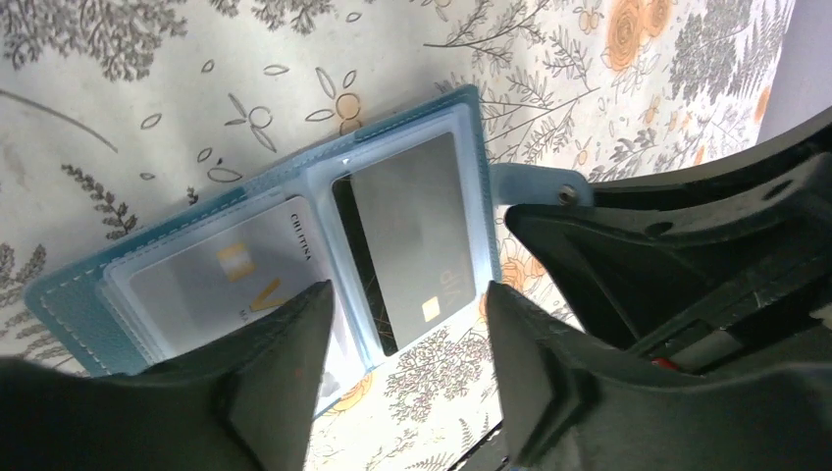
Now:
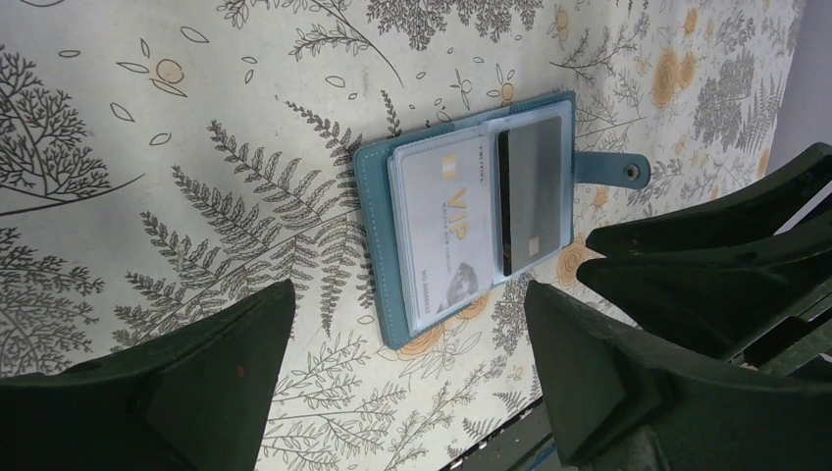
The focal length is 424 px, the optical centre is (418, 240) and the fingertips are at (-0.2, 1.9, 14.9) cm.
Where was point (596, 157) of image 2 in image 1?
[518, 173]
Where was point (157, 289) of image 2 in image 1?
out of view
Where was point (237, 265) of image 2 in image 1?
out of view
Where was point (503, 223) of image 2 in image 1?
[369, 296]
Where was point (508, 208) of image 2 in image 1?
[374, 276]
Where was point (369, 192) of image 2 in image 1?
[80, 338]
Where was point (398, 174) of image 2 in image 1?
[125, 302]
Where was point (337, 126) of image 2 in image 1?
out of view
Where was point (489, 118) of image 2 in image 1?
[313, 160]
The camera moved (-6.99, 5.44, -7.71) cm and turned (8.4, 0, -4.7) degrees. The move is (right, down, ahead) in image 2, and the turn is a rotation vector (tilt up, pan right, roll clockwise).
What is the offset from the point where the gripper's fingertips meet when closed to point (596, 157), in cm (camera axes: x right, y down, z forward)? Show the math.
Same point in image 1: (518, 173)
Lens distortion: small
Corrected for the turn = (518, 173) rotated by (-8.4, 0, 4.7) degrees = (519, 244)
Shift in y = 244 - 157 = 87 px
Pixels from centre = 244 - 240 = 4 px
Depth = (focal length × move down - pixels from centre × move ahead) / shift = (424 × 5.44 - 4 × (-7.71)) / 87 = (2306.56 - (-30.84)) / 87 = 2337.4 / 87 = 26.9 cm
Right of the camera = (x - centre x) × depth / focal length = (596 - 418) × 26.9 / 424 = 11.3 cm
Down from the camera = (y - centre y) × depth / focal length = (157 - 240) × 26.9 / 424 = -5.3 cm
From the fingertips = (right, down, depth) - fingertips = (11.3, -5.3, 26.9) - (-0.2, 1.9, 14.9) = (11.5, -7.2, 12.0) cm
Between the fingers? no
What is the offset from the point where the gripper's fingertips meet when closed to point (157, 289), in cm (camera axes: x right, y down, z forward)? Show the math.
Same point in image 1: out of view, so can't triangulate
Depth by eye ≈ 14.4 cm
Right of the camera = (x - centre x) × depth / focal length = (157 - 418) × 14.4 / 424 = -8.9 cm
Down from the camera = (y - centre y) × depth / focal length = (289 - 240) × 14.4 / 424 = 1.7 cm
From the fingertips = (right, down, depth) - fingertips = (-8.9, 1.7, 14.4) - (-0.2, 1.9, 14.9) = (-8.7, -0.2, -0.5) cm
Between the fingers? no
